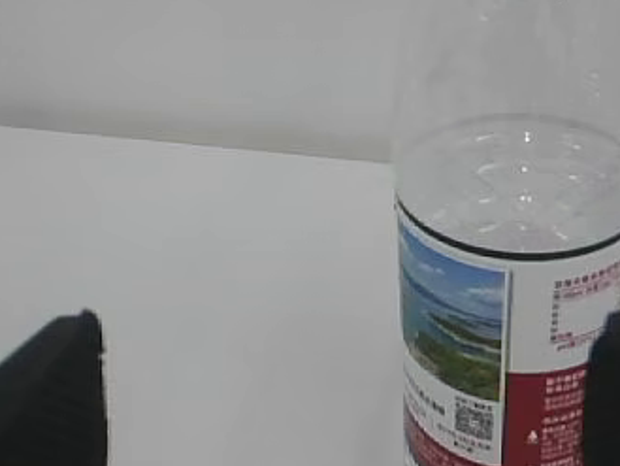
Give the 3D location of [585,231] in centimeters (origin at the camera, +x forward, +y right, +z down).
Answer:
(20.9, 6.3, 0.0)

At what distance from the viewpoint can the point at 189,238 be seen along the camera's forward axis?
0.449m

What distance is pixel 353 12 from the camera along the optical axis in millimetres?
464

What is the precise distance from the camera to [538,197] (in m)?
0.208

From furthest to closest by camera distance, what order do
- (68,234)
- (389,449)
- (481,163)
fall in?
1. (68,234)
2. (389,449)
3. (481,163)

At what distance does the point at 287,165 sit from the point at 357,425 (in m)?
0.188

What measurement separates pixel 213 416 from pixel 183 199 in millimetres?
152

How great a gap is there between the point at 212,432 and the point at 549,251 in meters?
0.179

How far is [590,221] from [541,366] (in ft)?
0.138

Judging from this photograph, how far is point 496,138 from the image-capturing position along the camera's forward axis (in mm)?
208

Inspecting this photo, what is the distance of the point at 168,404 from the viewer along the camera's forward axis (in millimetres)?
362

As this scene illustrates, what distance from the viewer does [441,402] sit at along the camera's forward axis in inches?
9.94

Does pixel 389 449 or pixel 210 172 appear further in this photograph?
pixel 210 172

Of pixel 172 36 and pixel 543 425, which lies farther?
pixel 172 36

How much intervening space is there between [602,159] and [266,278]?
0.231 metres

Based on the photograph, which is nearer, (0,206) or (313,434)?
(313,434)

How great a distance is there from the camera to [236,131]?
0.532 meters

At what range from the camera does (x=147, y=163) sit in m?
0.510

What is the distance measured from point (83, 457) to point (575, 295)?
0.462 feet

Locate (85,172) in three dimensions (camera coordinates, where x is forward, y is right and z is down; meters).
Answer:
(0.505, -0.121, -0.033)

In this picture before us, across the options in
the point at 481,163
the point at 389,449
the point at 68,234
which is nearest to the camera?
the point at 481,163

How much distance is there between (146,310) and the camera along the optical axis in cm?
40.8

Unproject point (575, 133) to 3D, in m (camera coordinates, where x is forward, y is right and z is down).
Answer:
(0.206, 0.060, -0.023)
